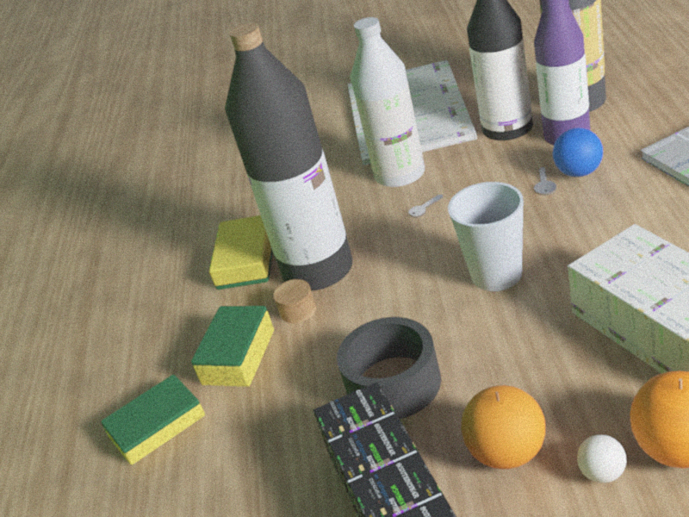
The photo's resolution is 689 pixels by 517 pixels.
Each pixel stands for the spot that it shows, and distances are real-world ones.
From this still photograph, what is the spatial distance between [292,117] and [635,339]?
1.324 ft

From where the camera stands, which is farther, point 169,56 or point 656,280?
point 169,56

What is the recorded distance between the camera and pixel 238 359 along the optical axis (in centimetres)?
96.3

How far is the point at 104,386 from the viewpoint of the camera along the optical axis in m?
1.034

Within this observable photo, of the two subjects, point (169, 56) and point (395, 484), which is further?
point (169, 56)

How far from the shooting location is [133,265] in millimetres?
1208

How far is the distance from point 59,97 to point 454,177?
2.754ft

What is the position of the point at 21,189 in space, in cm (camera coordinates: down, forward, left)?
(-10.6, 144.1, 50.0)

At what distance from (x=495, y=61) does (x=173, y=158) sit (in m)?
0.518

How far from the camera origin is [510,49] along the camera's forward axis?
1167 mm

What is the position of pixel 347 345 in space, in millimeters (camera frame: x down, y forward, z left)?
(87, 926, -3)

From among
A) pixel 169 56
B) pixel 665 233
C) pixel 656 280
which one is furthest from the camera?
pixel 169 56

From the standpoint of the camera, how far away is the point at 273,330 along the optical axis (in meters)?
1.040

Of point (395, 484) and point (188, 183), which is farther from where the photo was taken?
point (188, 183)

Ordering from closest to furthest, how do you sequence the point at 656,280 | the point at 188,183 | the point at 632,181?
the point at 656,280
the point at 632,181
the point at 188,183

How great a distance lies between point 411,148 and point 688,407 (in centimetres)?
55.1

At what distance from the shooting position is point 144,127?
4.980 ft

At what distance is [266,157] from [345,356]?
8.92 inches

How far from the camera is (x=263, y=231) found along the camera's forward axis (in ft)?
3.767

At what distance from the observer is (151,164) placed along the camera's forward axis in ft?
4.639

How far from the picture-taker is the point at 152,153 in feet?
4.722

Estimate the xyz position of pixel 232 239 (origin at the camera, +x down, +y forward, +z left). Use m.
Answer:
(-0.023, 1.149, 0.139)

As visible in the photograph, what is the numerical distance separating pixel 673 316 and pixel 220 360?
0.448 metres
